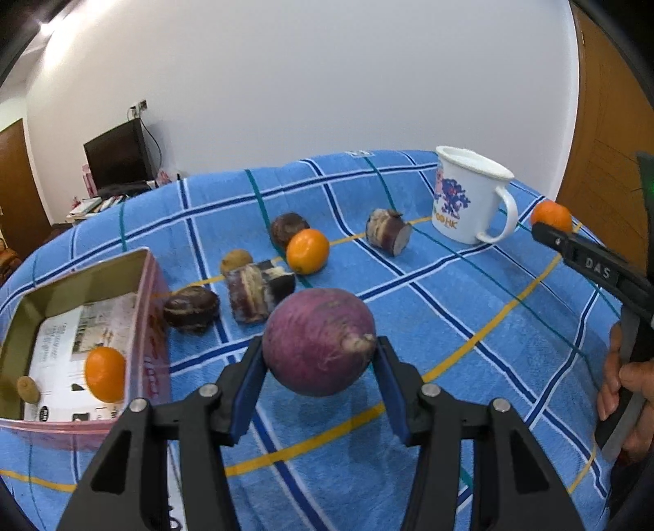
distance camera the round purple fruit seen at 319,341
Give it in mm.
86
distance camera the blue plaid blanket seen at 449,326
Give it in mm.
170
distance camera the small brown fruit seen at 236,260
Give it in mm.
202
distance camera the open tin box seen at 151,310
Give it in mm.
145
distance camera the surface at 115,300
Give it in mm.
183
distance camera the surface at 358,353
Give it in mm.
87
